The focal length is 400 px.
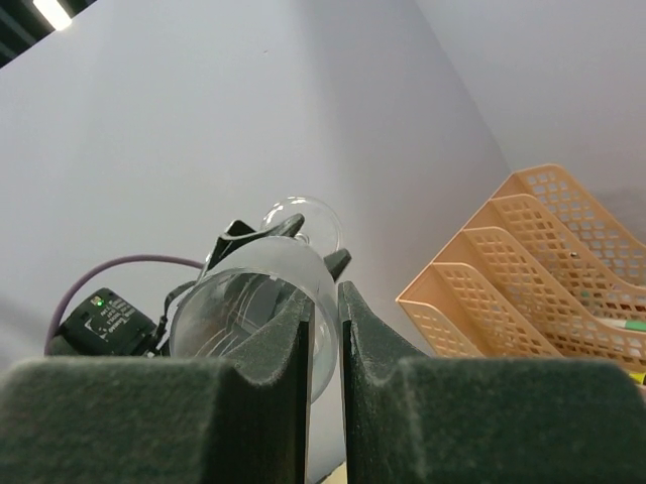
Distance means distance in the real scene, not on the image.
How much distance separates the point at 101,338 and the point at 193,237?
41.8cm

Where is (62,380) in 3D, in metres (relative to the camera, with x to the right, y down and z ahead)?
(-0.023, 0.012, 0.034)

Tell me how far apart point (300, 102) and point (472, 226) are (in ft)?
1.214

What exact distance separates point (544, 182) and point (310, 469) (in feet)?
2.298

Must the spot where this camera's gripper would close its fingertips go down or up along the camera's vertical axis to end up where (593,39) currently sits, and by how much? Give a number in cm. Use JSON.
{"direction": "up", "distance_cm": 29.3}

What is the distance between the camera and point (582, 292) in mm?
635

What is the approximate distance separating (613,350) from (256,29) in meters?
0.754

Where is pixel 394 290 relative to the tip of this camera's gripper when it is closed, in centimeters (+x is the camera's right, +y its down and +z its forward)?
(13.0, 7.1, 64.4)

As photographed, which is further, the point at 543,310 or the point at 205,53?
the point at 205,53

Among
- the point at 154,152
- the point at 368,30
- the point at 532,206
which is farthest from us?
the point at 368,30

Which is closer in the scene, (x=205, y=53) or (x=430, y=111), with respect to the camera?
(x=205, y=53)

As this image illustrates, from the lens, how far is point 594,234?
0.634 meters

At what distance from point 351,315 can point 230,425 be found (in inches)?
2.71

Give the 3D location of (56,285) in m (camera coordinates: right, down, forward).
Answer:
(-0.452, 0.064, 0.647)

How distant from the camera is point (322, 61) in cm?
71.1

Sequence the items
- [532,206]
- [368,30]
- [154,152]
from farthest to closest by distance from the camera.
1. [368,30]
2. [154,152]
3. [532,206]

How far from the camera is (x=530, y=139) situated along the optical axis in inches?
28.91

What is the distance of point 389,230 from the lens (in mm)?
777

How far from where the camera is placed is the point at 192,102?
666mm

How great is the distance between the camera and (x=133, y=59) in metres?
0.635

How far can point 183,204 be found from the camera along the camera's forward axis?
68.1 centimetres

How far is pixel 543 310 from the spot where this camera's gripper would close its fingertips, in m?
0.575

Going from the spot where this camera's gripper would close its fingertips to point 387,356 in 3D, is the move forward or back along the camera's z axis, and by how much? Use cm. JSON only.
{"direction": "back", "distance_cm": 7.0}

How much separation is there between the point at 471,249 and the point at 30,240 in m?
0.706

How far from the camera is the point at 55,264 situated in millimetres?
643

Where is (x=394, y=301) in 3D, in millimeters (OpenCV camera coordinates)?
(129, 110, 796)
